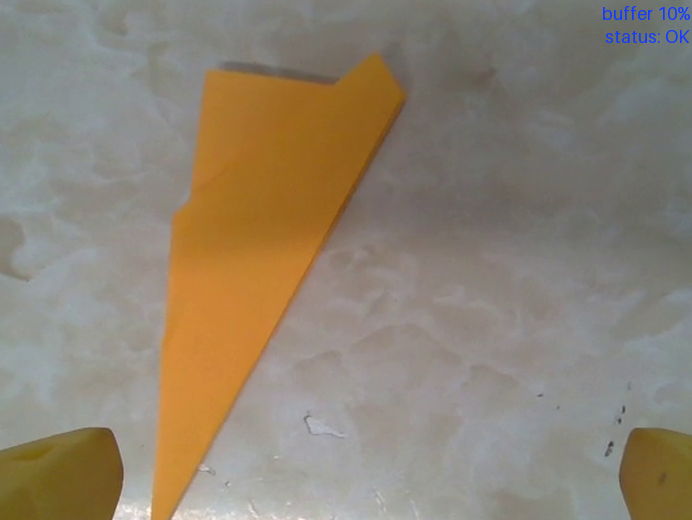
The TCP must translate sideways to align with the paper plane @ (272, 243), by 1.5 inches to the left.
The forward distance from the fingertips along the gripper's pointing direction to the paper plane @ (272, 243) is 4.4 inches.
